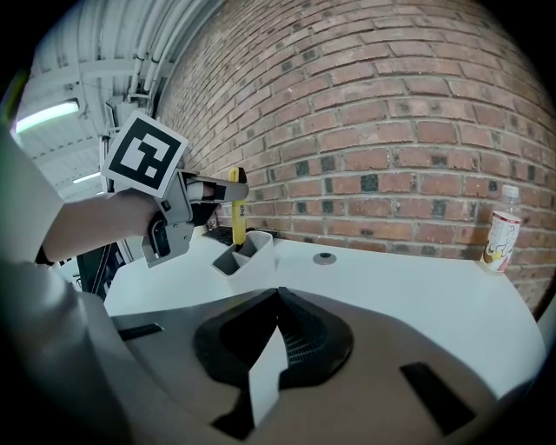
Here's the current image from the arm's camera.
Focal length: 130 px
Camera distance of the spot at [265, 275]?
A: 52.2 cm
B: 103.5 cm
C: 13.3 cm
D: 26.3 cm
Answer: D
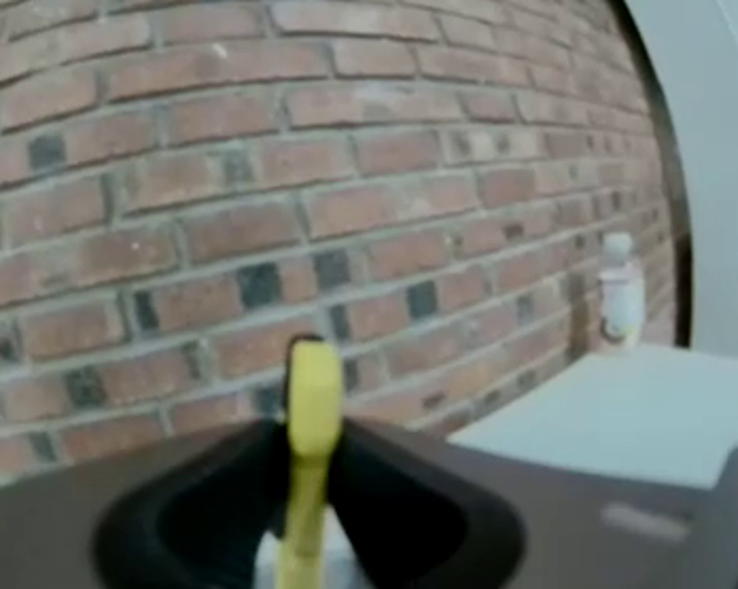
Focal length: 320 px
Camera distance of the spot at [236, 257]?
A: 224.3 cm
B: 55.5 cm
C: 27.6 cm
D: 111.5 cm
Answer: C
